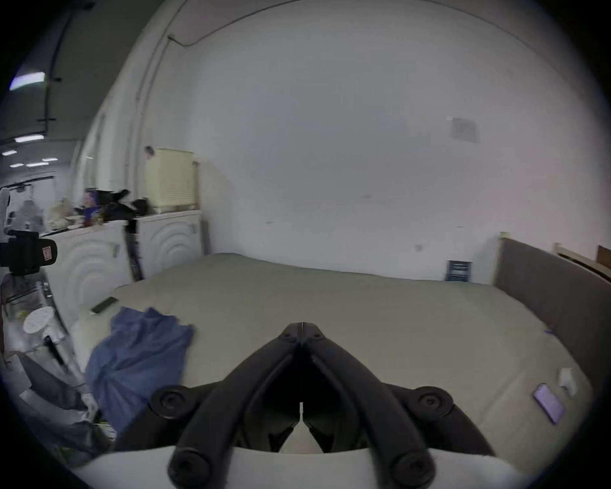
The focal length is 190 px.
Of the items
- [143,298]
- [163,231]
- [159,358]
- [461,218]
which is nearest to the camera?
[159,358]

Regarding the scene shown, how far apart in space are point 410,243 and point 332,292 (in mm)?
582

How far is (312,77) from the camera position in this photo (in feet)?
3.177

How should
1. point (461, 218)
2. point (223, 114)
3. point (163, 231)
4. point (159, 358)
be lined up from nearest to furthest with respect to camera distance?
point (159, 358)
point (461, 218)
point (163, 231)
point (223, 114)

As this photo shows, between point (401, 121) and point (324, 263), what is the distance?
1.034 meters

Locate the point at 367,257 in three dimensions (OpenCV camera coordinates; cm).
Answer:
(37.9, 8.3, 111.4)

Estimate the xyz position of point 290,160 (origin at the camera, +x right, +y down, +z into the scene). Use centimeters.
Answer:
(-10.0, -55.3, 114.9)

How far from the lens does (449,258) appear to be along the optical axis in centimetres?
94.2

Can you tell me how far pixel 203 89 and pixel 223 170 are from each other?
100.4 centimetres

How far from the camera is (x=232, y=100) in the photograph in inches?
46.61

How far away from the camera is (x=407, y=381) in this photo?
13.17 inches

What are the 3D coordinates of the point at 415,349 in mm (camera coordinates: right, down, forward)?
(326, 313, 439)

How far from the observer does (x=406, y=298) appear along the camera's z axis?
2.483ft

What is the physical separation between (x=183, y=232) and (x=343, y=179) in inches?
45.95

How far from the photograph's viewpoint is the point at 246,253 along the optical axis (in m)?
1.397

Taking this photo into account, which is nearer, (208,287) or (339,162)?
(208,287)

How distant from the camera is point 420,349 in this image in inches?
17.08

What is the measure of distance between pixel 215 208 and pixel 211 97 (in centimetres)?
109.2

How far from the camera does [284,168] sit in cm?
117.5

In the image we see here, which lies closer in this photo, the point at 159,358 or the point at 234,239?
the point at 159,358

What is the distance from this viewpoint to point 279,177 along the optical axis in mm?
1197

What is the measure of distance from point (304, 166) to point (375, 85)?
74.3 centimetres

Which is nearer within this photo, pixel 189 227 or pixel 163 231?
pixel 163 231
